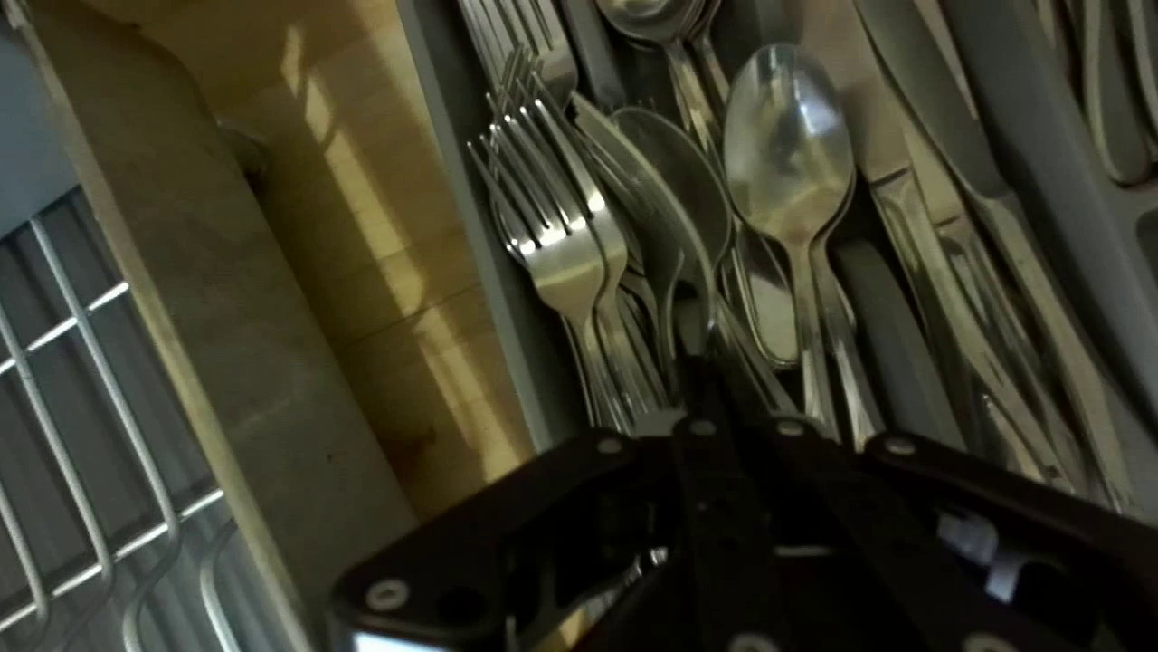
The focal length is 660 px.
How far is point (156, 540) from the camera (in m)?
0.256
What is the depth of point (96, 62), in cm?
19.0
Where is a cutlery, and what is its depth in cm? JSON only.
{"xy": [910, 57], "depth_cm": 23.0}
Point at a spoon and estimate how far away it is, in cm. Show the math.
Pixel: (790, 166)
Edges: (768, 47), (835, 426)
Span in the image = sqrt((835 - 768)**2 + (426 - 47)**2) = 385 px
Actual span ~ 12.8 cm
Depth = focal length * actual span / span in the image = 660 * 12.8 / 385 = 21.9 cm
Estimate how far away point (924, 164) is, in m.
0.224
